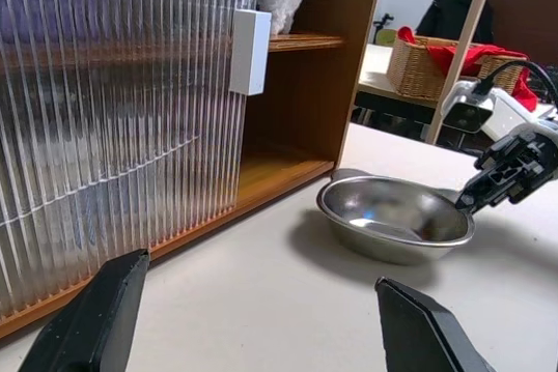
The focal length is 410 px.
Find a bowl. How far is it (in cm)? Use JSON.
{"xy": [395, 221], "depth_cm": 43.5}
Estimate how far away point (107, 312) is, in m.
0.077
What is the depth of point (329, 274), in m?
0.353
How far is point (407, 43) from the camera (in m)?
1.015
